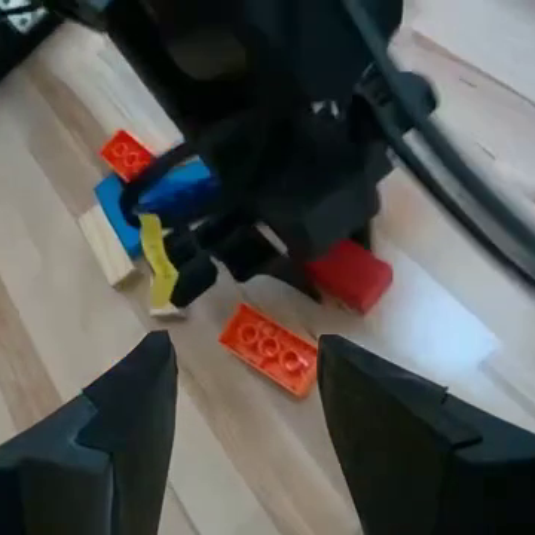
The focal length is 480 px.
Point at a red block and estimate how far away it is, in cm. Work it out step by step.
Location: (351, 274)
Edge pixels: (334, 295), (365, 249)
Size in the image = √((365 - 334)² + (295 - 249)²) = 55 px
True size ≈ 3.4 cm
Distance from the camera = focal length × true size / size in the image = 480 × 3.4 / 55 = 29.7 cm
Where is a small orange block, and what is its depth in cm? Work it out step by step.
Location: (259, 341)
Edge pixels: (259, 371), (286, 330)
Size in the image = √((286 - 259)² + (371 - 330)²) = 49 px
True size ≈ 3.2 cm
Distance from the camera = focal length × true size / size in the image = 480 × 3.2 / 49 = 31.3 cm
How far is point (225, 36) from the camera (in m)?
0.16
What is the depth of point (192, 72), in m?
0.20
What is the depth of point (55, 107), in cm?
50.1
